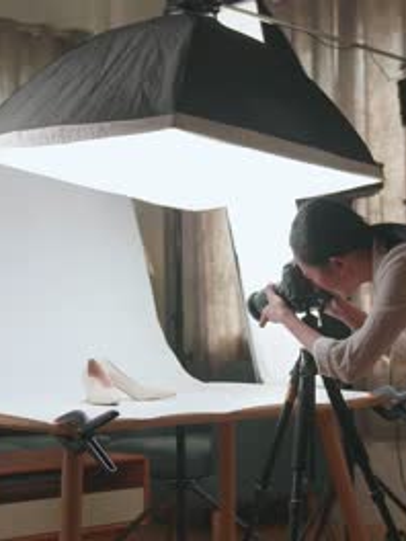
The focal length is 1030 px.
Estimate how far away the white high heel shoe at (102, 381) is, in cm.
253.3
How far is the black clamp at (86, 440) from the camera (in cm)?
206.0
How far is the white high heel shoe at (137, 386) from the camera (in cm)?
260.9
